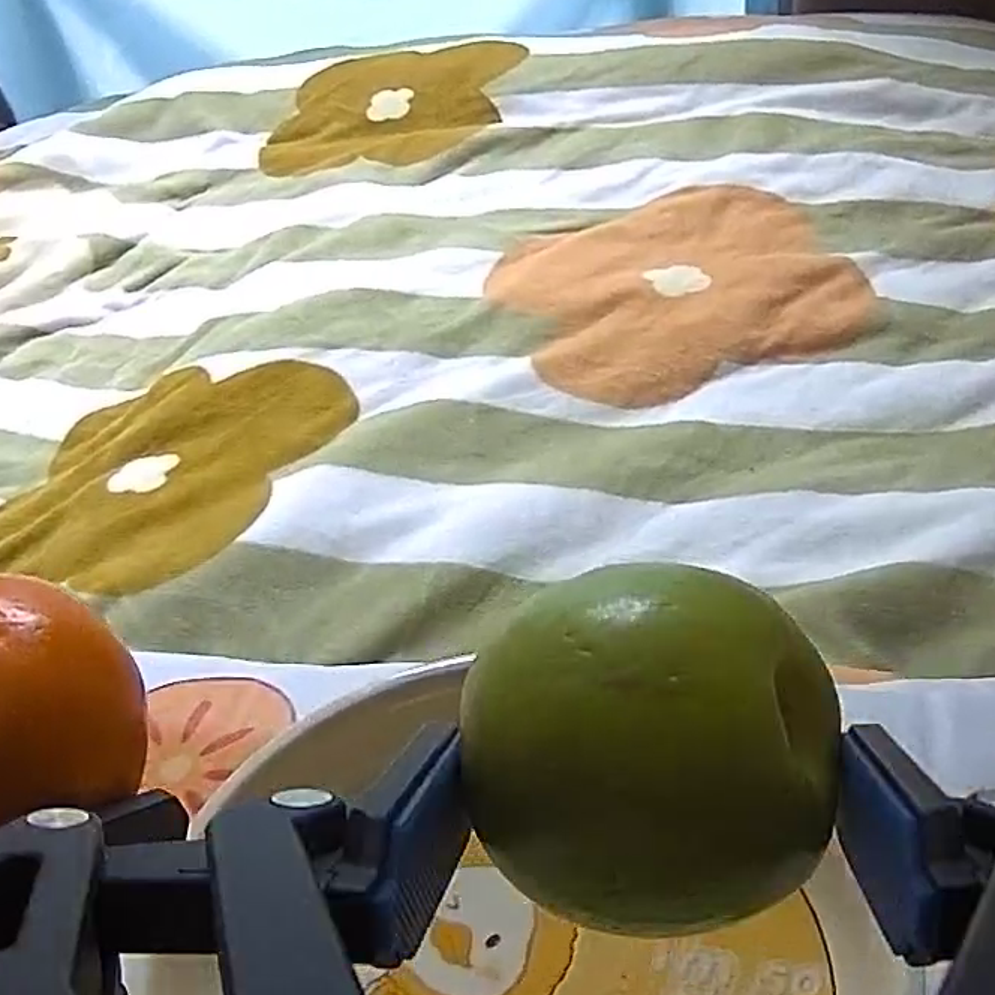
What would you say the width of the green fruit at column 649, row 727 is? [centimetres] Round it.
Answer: 4 centimeters
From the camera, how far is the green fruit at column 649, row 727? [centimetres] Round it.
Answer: 12 centimeters
